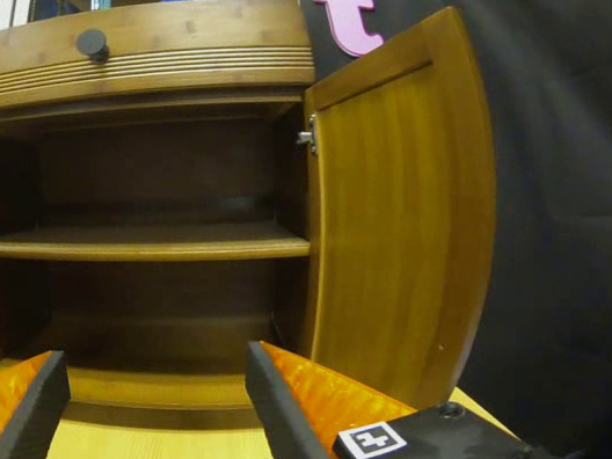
Question: Estimate how far from the lens the drawer knob seen at (93, 44) is. Reply in plain English.
Answer: I'd say 36.9 cm.

Question: Estimate the distance between the camera and the point at (43, 209). Reply in plain English.
Answer: 75.9 cm.

Question: In this picture, how far from the camera is the point at (194, 82)? Reply in plain English.
Answer: It's roughly 44.8 cm from the lens.

Question: Which is nearer to the camera, would you say: the point at (180, 394) or the point at (206, 49)? Reply in plain English.
Answer: The closer one is the point at (206, 49).

Question: I'm trying to tell which is farther from the camera, the point at (438, 256) or the point at (55, 173). Reply in plain English.
Answer: I think the point at (55, 173).

Question: For this image, determine the depth of the point at (198, 321). Reply in plain English.
Answer: I'd estimate 101.5 cm.

Question: What's the spatial distance between the point at (180, 394) and the drawer knob seen at (93, 44)? Reply in plain English.
Answer: I get 73.0 cm.

Question: how far the point at (43, 209) from the point at (194, 82)
Reply in plain English.
Answer: I'd say 62.4 cm.

